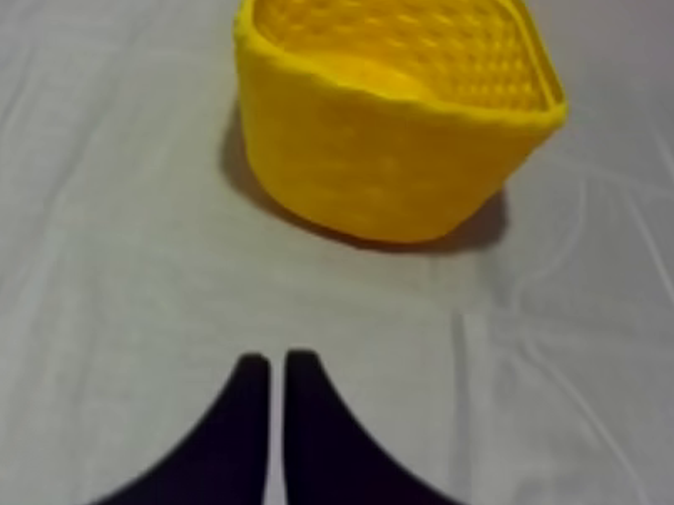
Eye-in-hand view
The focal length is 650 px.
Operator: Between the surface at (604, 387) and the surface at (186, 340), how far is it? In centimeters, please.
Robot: 23.2
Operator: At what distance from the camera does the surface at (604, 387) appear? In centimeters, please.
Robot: 34.6
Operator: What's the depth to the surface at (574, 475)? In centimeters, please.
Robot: 30.1
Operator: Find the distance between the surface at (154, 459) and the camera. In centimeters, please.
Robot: 25.3
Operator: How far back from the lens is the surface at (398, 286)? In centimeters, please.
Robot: 35.6
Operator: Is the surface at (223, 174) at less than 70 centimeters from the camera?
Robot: yes
